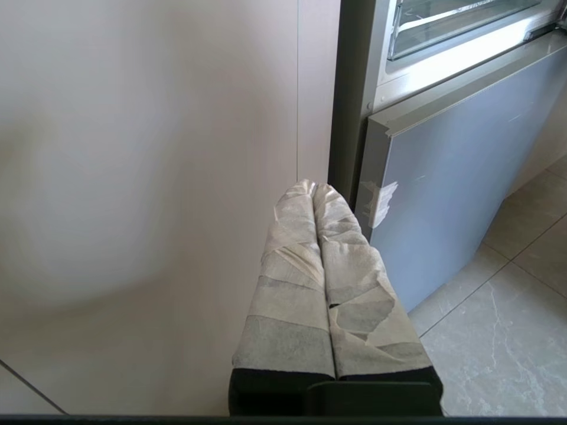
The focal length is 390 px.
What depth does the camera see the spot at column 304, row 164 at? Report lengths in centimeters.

61.3

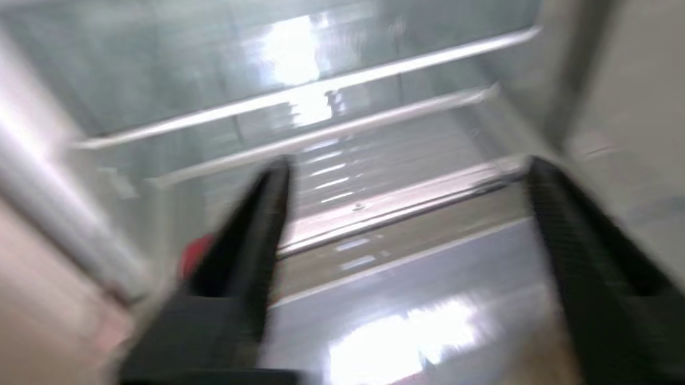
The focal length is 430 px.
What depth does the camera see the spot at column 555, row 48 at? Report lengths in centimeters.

44.5

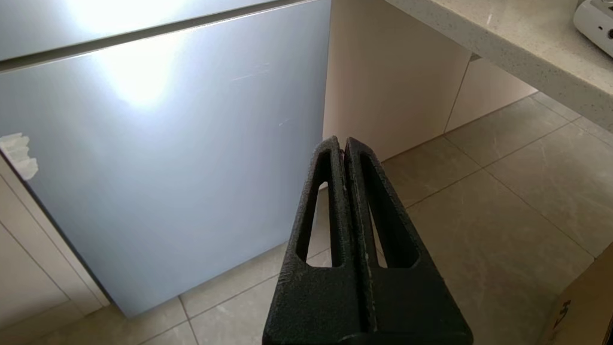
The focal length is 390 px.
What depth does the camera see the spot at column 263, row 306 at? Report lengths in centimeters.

112.2

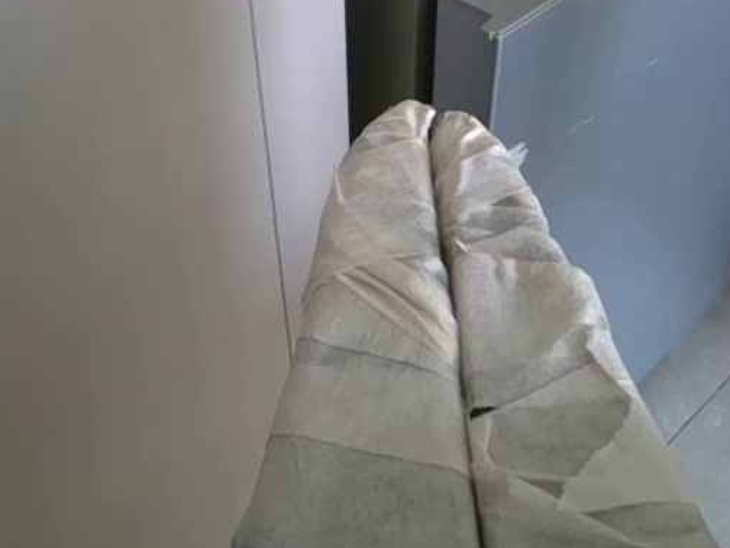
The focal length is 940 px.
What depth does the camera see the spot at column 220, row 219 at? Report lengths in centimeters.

58.4

